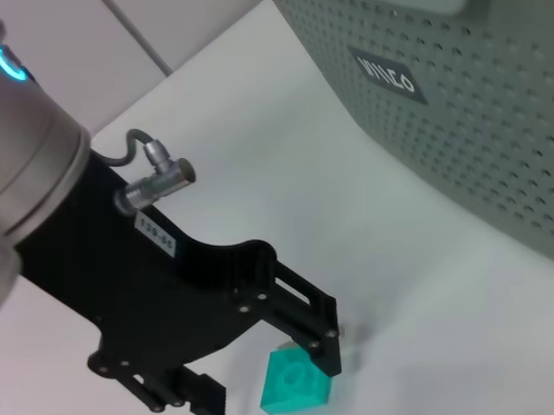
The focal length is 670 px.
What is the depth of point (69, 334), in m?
0.478
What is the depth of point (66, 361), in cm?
46.1
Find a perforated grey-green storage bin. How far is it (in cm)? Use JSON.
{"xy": [521, 63], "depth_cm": 20.0}
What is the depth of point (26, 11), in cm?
62.0
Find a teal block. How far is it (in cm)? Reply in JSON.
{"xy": [296, 386], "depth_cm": 32.3}
